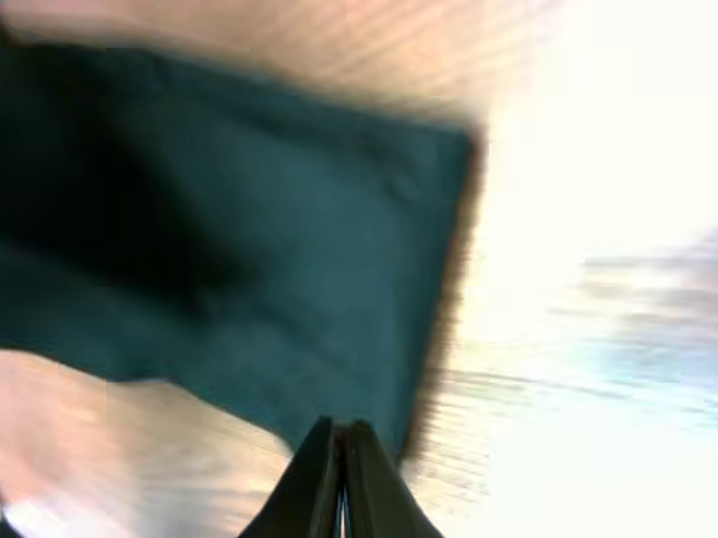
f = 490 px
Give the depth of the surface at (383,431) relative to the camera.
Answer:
Maybe 24.1 cm.
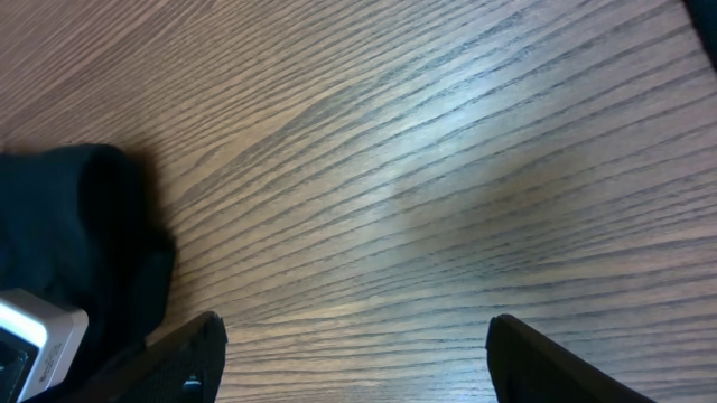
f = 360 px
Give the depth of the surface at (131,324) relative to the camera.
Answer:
Maybe 24.1 cm.
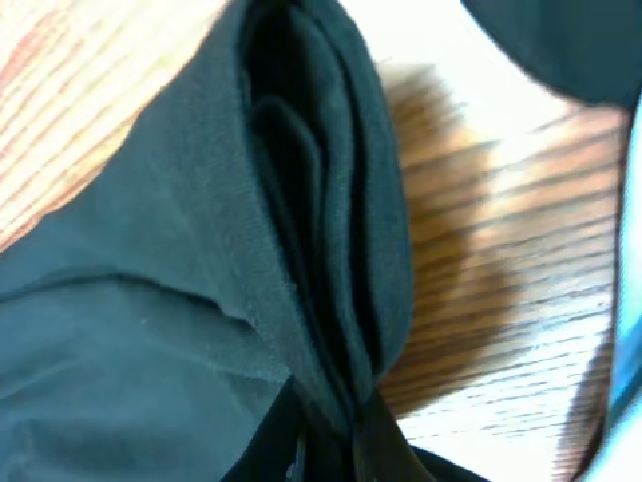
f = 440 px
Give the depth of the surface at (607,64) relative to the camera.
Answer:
Maybe 11.7 cm.
